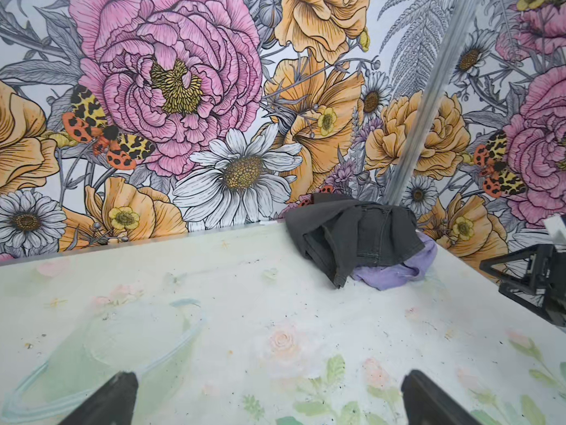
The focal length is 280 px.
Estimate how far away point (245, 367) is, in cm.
41.9
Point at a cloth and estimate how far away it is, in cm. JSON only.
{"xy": [382, 278], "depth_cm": 61.6}
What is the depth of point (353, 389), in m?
0.413
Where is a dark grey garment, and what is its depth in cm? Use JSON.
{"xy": [346, 232], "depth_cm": 62.8}
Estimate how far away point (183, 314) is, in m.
0.481
